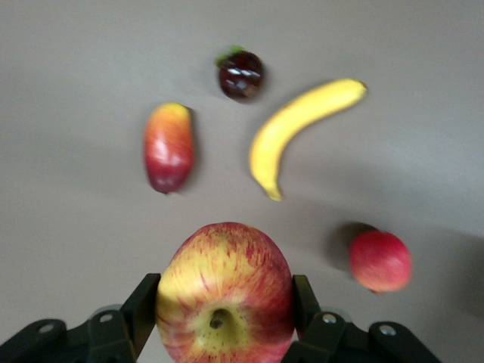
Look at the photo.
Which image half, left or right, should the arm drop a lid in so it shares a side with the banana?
right
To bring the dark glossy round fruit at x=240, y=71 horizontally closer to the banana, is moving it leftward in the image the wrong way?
yes
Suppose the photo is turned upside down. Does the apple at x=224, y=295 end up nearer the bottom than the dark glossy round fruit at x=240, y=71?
no
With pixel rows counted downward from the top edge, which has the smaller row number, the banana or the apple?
the banana
